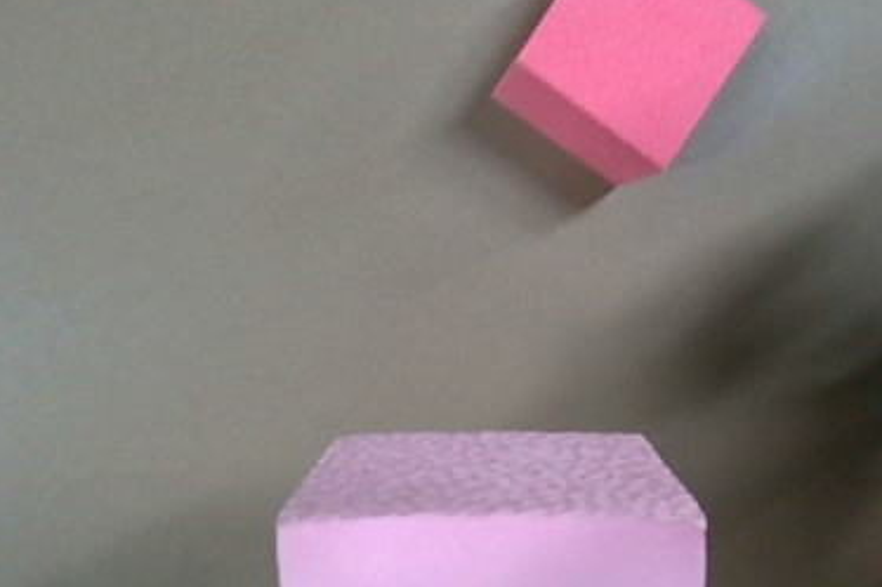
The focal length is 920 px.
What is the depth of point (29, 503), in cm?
33.0
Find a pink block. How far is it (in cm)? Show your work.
Location: (644, 31)
Opposite edges: (556, 0), (710, 102)
Span in the image = √((710 - 556)² + (102 - 0)²) = 185 px
True span ≈ 5.8 cm
Depth = focal length · true span / span in the image = 920 · 5.8 / 185 = 28.8 cm
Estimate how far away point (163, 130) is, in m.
0.32
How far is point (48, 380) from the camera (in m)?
0.33
